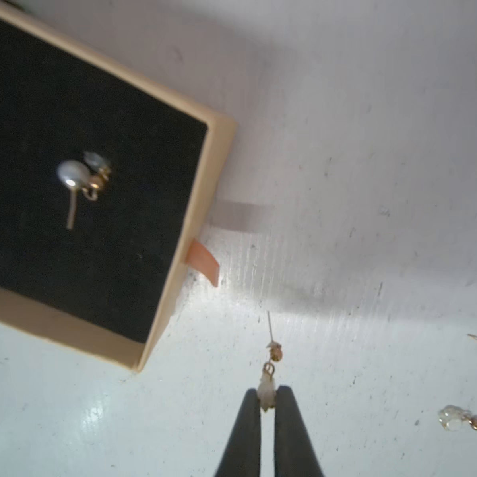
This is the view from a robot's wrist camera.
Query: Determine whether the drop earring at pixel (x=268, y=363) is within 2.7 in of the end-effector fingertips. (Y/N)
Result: Y
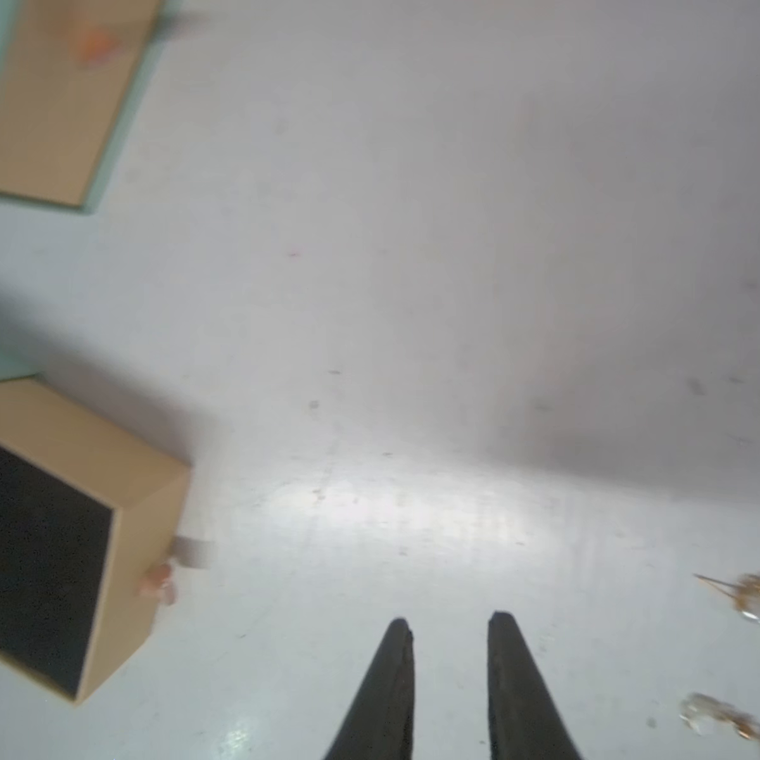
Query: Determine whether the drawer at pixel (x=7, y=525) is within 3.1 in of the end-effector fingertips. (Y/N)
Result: N
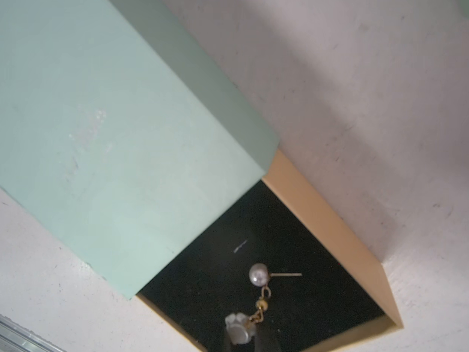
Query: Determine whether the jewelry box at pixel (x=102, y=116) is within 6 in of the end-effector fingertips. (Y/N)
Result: Y
